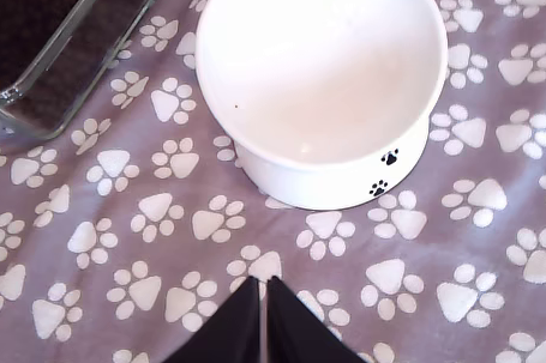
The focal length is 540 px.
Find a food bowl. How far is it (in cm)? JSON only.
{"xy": [322, 49], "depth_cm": 32.2}
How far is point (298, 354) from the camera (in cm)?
9.2
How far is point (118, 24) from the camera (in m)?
0.40
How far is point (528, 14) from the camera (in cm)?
35.6
